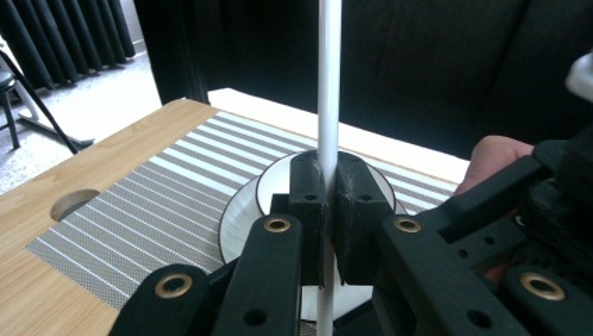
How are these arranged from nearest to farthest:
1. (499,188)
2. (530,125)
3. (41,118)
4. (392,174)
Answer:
(499,188), (392,174), (530,125), (41,118)

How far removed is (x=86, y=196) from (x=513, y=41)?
3.735 feet

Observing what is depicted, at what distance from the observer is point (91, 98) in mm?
1764

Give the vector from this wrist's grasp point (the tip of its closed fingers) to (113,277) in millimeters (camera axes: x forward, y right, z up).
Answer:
(152, -170, -88)

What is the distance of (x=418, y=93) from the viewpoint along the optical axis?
1125 mm

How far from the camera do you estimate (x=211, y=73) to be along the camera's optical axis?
4.721 feet

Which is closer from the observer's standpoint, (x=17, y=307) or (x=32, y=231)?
(x=17, y=307)

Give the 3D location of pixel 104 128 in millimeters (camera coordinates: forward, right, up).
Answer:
(1539, -981, 207)

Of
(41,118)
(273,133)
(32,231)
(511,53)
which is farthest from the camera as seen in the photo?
(41,118)

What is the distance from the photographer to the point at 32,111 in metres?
1.500

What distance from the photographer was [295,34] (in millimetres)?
1221

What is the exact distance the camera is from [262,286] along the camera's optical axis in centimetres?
5.4

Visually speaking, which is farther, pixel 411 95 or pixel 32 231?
pixel 411 95

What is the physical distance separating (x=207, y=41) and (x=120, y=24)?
3.612ft

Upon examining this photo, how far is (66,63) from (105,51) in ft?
0.882

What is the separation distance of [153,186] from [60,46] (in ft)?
6.446

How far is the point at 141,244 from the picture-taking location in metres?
0.293

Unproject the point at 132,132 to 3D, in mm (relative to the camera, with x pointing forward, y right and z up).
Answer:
(439, -239, 53)

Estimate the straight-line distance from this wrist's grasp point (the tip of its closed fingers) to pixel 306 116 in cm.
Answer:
140.5

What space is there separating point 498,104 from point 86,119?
1885 mm

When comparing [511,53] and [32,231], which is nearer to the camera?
[32,231]

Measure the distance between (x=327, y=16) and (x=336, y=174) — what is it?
47 millimetres

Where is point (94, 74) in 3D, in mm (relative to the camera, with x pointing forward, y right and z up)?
(1995, -1339, 620)

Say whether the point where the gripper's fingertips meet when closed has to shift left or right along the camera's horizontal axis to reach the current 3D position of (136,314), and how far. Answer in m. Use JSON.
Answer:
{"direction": "left", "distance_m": 0.036}

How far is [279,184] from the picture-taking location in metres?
0.278

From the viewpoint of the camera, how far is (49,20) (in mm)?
1657

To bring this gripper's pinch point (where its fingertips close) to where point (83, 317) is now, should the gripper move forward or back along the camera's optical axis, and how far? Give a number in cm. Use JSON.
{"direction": "forward", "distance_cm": 12.6}
